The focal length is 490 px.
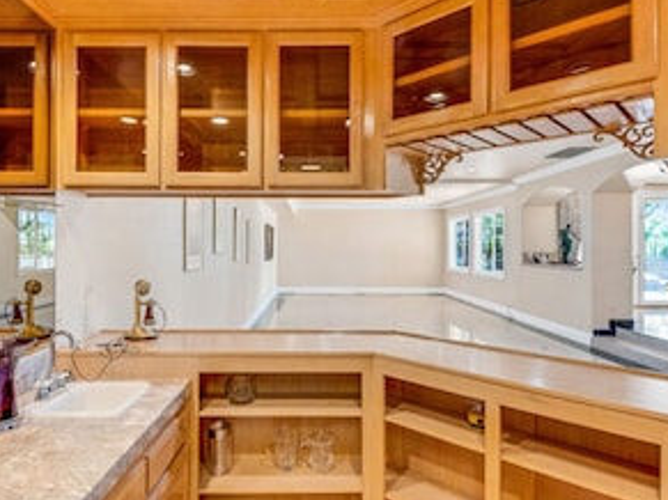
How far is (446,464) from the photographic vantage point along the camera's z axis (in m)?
2.27

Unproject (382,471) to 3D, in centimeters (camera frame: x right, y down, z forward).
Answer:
(20, 97, 220)

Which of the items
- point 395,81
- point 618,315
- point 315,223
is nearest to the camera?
point 395,81

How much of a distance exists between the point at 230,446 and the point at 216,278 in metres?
2.58

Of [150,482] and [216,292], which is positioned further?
[216,292]

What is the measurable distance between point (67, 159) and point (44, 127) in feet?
0.55

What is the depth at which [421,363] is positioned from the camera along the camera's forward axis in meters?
2.06

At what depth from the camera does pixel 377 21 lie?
2.05 metres

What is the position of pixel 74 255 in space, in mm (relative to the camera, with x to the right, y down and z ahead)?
(-1297, 26, 2357)

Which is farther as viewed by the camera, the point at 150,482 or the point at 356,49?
the point at 356,49

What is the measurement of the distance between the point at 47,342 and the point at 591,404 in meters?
2.13

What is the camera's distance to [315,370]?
2.22m

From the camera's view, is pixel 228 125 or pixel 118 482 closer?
pixel 118 482

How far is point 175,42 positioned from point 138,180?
0.61 m

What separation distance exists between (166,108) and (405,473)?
6.53 ft

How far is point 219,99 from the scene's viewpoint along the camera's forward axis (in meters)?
2.11

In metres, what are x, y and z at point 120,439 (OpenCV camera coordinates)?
(-0.65, 0.57, 1.45)

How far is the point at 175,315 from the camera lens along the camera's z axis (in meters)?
3.63

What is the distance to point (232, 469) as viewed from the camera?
2.35 meters

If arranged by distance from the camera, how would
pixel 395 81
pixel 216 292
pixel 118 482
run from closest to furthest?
pixel 118 482 → pixel 395 81 → pixel 216 292

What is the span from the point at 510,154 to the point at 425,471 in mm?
3953

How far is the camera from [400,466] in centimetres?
238

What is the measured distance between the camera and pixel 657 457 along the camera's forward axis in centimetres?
176
